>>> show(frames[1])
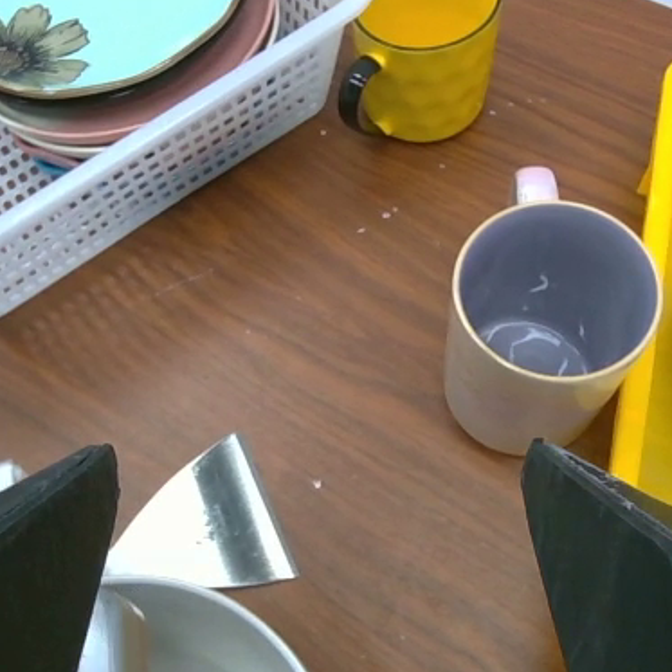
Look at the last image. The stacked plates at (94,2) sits 0.399 m from the gripper's fingertips.
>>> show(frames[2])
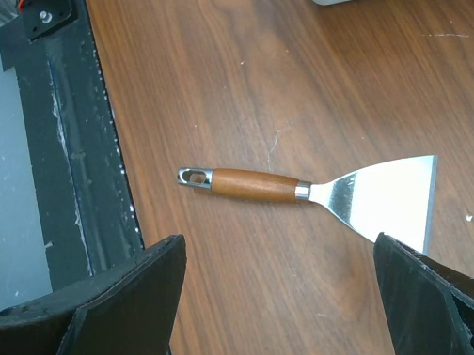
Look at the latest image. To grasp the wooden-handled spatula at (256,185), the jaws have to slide left.
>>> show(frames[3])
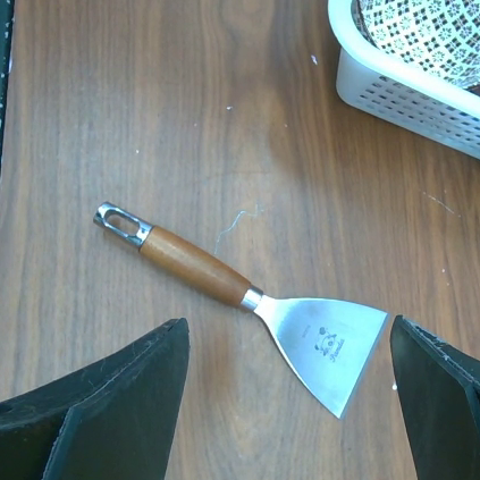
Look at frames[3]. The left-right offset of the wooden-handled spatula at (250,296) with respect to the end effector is 0.029 m to the left.
